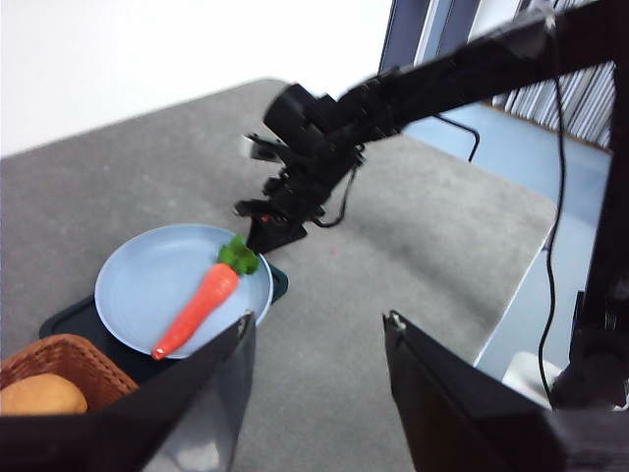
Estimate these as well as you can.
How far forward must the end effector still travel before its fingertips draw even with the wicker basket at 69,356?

Roughly 10.0 inches ahead of the tips.

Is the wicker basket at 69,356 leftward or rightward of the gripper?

Looks like left.

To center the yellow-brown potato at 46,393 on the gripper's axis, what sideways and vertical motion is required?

It's 9.3 inches left and 7.5 inches down in the gripper's frame.

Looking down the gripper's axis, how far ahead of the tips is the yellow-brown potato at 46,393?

Something like 7.8 inches.

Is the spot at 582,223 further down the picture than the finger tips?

No.

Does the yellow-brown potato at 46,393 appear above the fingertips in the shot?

No.

